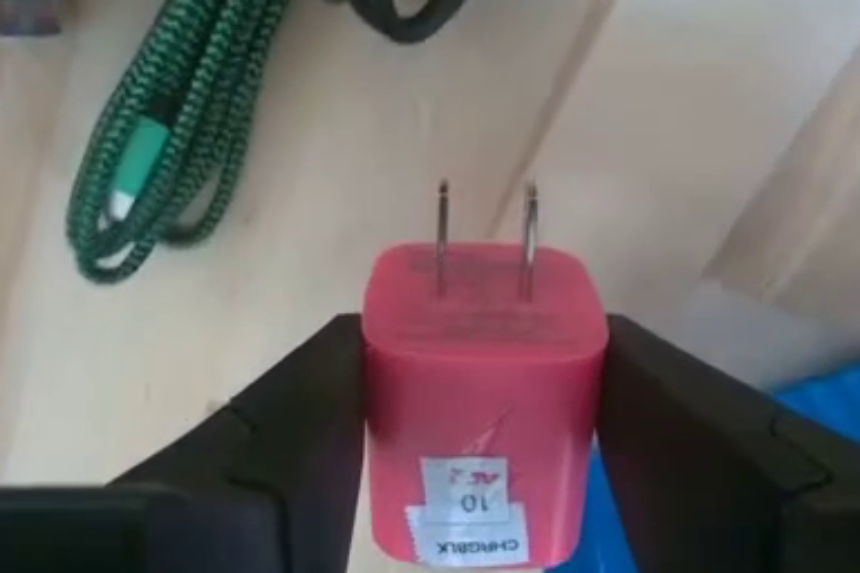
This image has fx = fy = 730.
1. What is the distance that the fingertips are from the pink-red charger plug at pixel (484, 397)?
About 1.9 centimeters.
